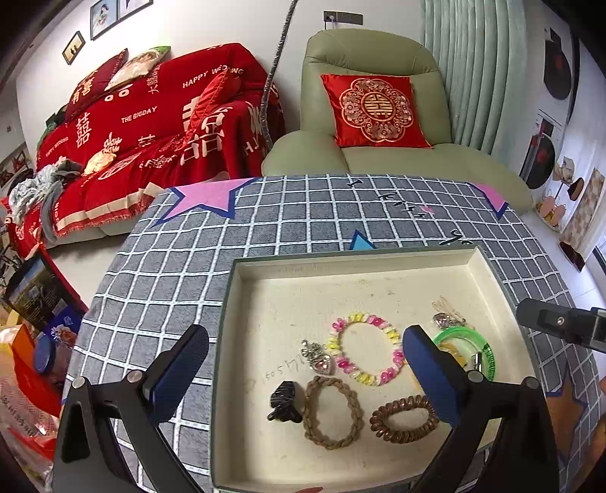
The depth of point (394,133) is 78.6 cm.
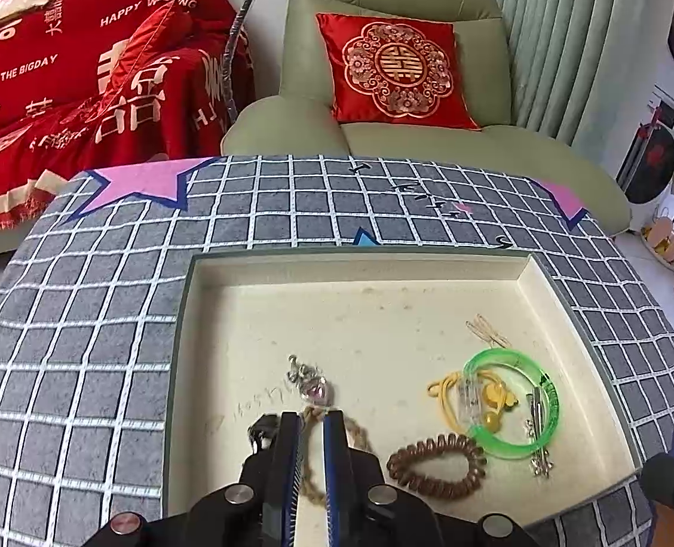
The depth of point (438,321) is 27.4 cm.
